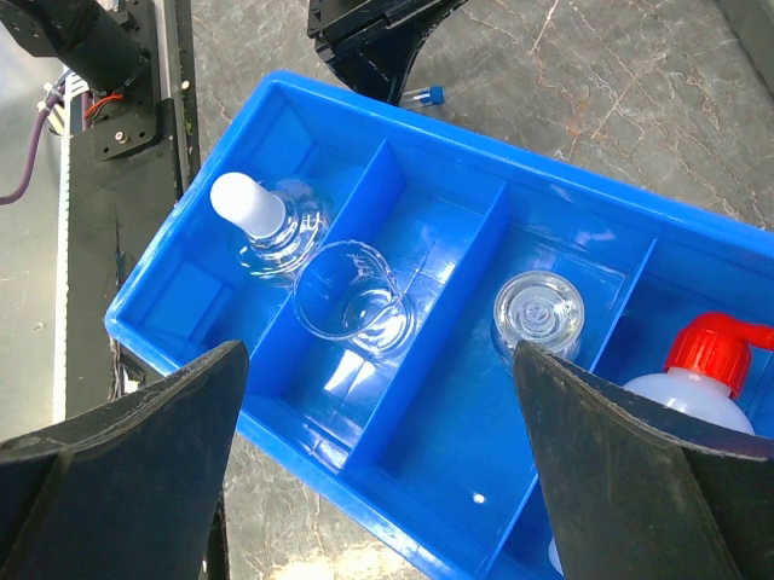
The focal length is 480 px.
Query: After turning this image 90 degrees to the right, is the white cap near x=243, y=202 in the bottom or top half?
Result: Top.
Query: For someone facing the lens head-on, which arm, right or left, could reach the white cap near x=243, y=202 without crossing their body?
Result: Right.
